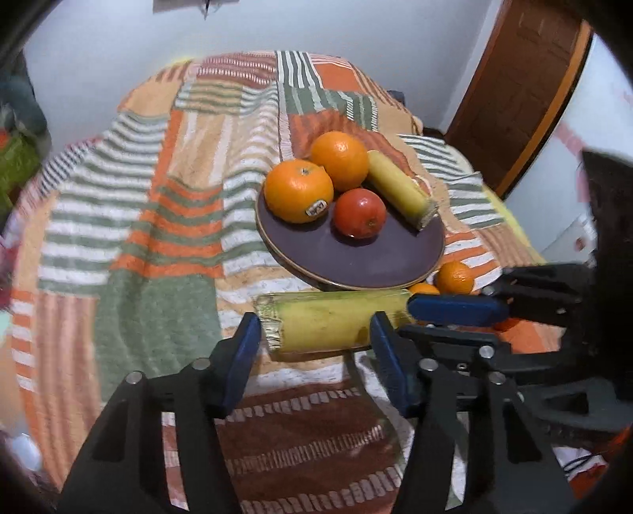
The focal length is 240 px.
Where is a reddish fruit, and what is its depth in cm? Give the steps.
Position in the image: (359, 209)
Edge pixels: (333, 208), (385, 218)
Apparent size = sqrt((385 - 333)^2 + (218 - 208)^2) = 53 px
True size ≈ 4.5 cm
Depth = focal length * true size / apparent size = 240 * 4.5 / 53 = 20.4 cm
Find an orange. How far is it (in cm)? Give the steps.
Position in the image: (297, 188)
Edge pixels: (263, 191), (333, 191)
Apparent size = 333 - 263 = 70 px
True size ≈ 6.1 cm
Depth = focal length * true size / apparent size = 240 * 6.1 / 70 = 20.9 cm
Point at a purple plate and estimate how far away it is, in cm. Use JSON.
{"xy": [400, 256], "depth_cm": 21.7}
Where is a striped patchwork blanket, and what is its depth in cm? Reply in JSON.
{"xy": [143, 259], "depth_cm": 15.9}
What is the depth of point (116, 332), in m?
0.117
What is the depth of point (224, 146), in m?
0.288
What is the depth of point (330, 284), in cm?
17.6
